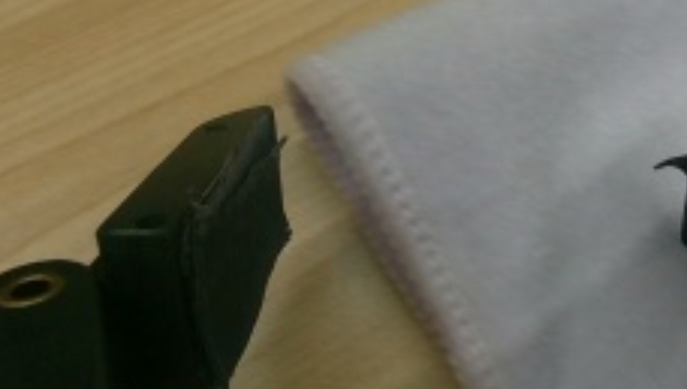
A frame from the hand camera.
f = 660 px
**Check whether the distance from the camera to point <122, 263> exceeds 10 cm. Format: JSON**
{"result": false}

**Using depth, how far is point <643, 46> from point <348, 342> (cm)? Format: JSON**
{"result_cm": 7.6}

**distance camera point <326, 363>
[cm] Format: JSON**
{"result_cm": 11.4}

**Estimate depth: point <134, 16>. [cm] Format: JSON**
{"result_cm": 14.6}

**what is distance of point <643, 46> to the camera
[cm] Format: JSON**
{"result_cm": 11.4}

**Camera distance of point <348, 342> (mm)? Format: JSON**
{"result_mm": 115}

